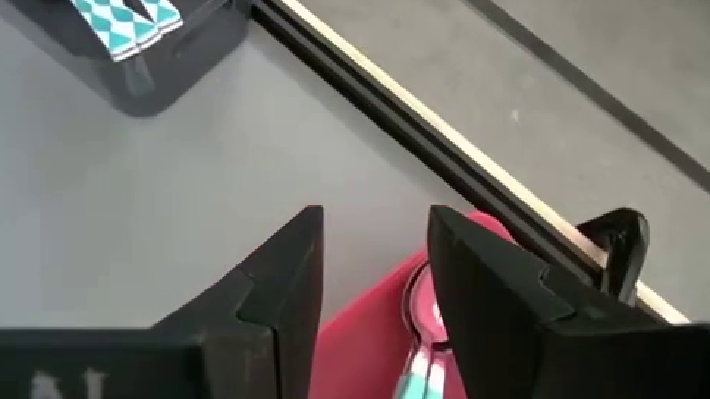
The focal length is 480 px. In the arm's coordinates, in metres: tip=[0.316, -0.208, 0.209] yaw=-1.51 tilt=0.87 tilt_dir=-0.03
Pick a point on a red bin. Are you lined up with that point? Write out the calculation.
Red bin: pixel (352, 351)
Spot straight below the gripper: (321, 343)
Offset right in the image ≈ 0.019 m
Offset up in the image ≈ -0.005 m
Image right, in the arm's axes = (cos(yaw), sin(yaw)) = (cos(-1.51), sin(-1.51)) = (0.061, -0.998)
Image up, in the arm's axes = (-sin(yaw), cos(yaw)) = (0.998, 0.061)
Move = offset right · image right + offset up · image up = 0.019 · (0.061, -0.998) + (-0.005) · (0.998, 0.061) = (-0.004, -0.019) m
Goal = tip + move = (0.316, -0.208) + (-0.004, -0.019) = (0.312, -0.227) m
Distance to move = √((-0.004)² + (-0.019)²) = 0.019 m
Lined up (within 0.02 m)? 0.019 < 0.02, so yes
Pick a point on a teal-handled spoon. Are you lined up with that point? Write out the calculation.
Teal-handled spoon: pixel (417, 385)
Spot straight below the gripper: (321, 343)
Offset right in the image ≈ 0.052 m
Offset up in the image ≈ -0.024 m
Image right, in the arm's axes = (cos(yaw), sin(yaw)) = (cos(-1.51), sin(-1.51)) = (0.061, -0.998)
Image up, in the arm's axes = (-sin(yaw), cos(yaw)) = (0.998, 0.061)
Move = offset right · image right + offset up · image up = 0.052 · (0.061, -0.998) + (-0.024) · (0.998, 0.061) = (-0.021, -0.053) m
Goal = tip + move = (0.316, -0.208) + (-0.021, -0.053) = (0.295, -0.261) m
Distance to move = √((-0.021)² + (-0.053)²) = 0.057 m
Lined up (within 0.02 m)? 0.057 ≥ 0.02, so no
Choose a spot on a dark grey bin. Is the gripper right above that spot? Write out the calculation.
Dark grey bin: pixel (191, 28)
Spot straight below the gripper: (321, 343)
Offset right in the image ≈ -0.091 m
Offset up in the image ≈ 0.169 m
Image right, in the arm's axes = (cos(yaw), sin(yaw)) = (cos(-1.51), sin(-1.51)) = (0.061, -0.998)
Image up, in the arm's axes = (-sin(yaw), cos(yaw)) = (0.998, 0.061)
Move = offset right · image right + offset up · image up = -0.091 · (0.061, -0.998) + 0.169 · (0.998, 0.061) = (0.163, 0.101) m
Goal = tip + move = (0.316, -0.208) + (0.163, 0.101) = (0.479, -0.107) m
Distance to move = √(0.163² + 0.101²) = 0.192 m
Lined up (within 0.02 m)? 0.192 ≥ 0.02, so no
